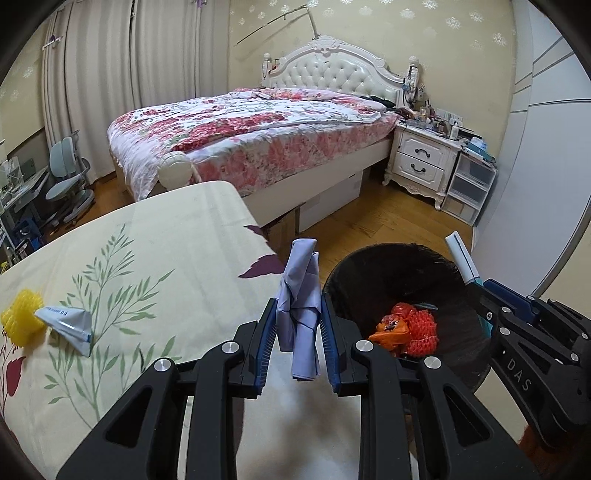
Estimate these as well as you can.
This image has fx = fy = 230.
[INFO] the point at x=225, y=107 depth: 105.4 centimeters
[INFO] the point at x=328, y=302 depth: 10.8 centimeters
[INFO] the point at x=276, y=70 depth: 210.2 centimeters
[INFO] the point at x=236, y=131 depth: 62.9 centimeters
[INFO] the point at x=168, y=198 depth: 30.6 centimeters
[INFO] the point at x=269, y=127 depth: 71.5 centimeters
